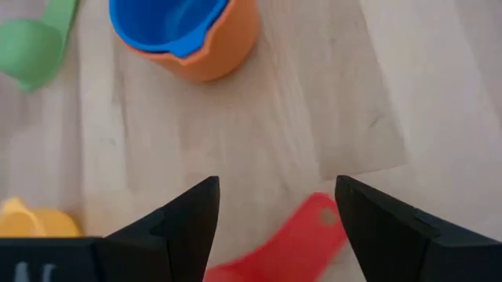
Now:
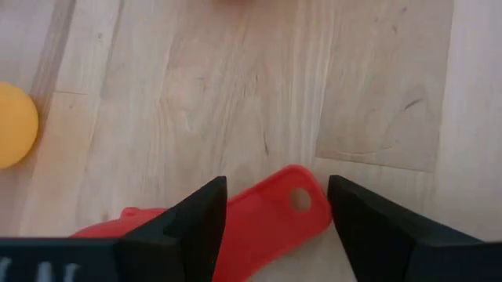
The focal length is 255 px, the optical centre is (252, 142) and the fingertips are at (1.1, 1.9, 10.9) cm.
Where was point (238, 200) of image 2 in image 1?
[281, 231]
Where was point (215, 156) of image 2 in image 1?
[247, 203]
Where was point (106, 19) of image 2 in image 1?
[114, 128]
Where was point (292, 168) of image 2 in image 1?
[315, 195]
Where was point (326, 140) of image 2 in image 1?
[326, 166]
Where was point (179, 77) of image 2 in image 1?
[193, 156]
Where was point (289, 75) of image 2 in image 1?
[280, 127]
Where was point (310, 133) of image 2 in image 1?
[312, 163]
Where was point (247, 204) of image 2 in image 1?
[289, 233]
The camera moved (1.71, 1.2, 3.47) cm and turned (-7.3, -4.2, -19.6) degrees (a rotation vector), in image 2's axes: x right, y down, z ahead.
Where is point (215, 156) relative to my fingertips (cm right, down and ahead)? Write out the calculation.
Same point in image 1: (247, 203)
Lens distortion: small
Corrected for the turn = (247, 203) rotated by (7.3, 4.2, 19.6) degrees = (251, 168)
Shift in x = 251 - 215 = 36 px
Pixels from centre = 251 - 252 = -1 px
Depth = (focal length * move right - pixels from centre * move ahead) / shift = (255 * 1.71 - (-1) * 3.47) / 36 = (436.05 - (-3.47)) / 36 = 439.52 / 36 = 12.2 cm
Right of the camera = (x - centre x) * depth / focal length = (215 - 252) * 12.2 / 255 = -1.8 cm
Down from the camera = (y - centre y) * depth / focal length = (156 - 142) * 12.2 / 255 = 0.7 cm
Offset = (right, down, depth) - fingertips = (-1.8, 0.7, 12.2) - (1.1, 1.9, 10.9) = (-2.9, -1.2, 1.3) cm
Between the fingers? no
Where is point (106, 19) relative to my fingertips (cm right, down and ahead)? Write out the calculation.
Same point in image 1: (114, 128)
Lens distortion: small
Corrected for the turn = (114, 128) rotated by (7.3, 4.2, 19.6) degrees = (152, 54)
Shift in x = 152 - 106 = 46 px
Pixels from centre = 152 - 252 = -100 px
Depth = (focal length * move right - pixels from centre * move ahead) / shift = (255 * 1.71 - (-100) * 3.47) / 46 = (436.05 - (-347)) / 46 = 783.05 / 46 = 17.0 cm
Right of the camera: about -9.9 cm
Down from the camera: about -8.3 cm
Offset = (right, down, depth) - fingertips = (-9.9, -8.3, 17.0) - (1.1, 1.9, 10.9) = (-11.0, -10.2, 6.1) cm
Between the fingers? no
